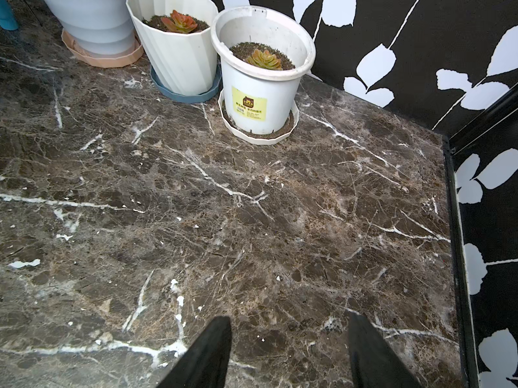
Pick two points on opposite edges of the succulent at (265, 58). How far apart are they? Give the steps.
Actual size ≈ 5.3 cm
Edges: (250, 55), (280, 62)
Apparent size = √((280 - 250)² + (62 - 55)²) = 31 px
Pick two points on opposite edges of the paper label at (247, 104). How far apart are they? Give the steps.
Actual size ≈ 6.1 cm
Edges: (233, 99), (266, 111)
Apparent size = √((266 - 233)² + (111 - 99)²) = 35 px
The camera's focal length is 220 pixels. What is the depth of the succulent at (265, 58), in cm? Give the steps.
Depth = focal length × actual size / apparent size = 220 × 5.3 / 31 = 37.6 cm
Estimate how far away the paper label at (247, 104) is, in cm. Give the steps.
Depth = focal length × actual size / apparent size = 220 × 6.1 / 35 = 38.3 cm
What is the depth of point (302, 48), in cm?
38.7
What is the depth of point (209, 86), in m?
0.445
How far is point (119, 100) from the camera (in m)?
0.407
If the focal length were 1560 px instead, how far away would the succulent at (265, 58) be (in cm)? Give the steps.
Depth = focal length × actual size / apparent size = 1560 × 5.3 / 31 = 266.7 cm
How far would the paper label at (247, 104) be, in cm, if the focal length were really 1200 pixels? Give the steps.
Depth = focal length × actual size / apparent size = 1200 × 6.1 / 35 = 209.1 cm
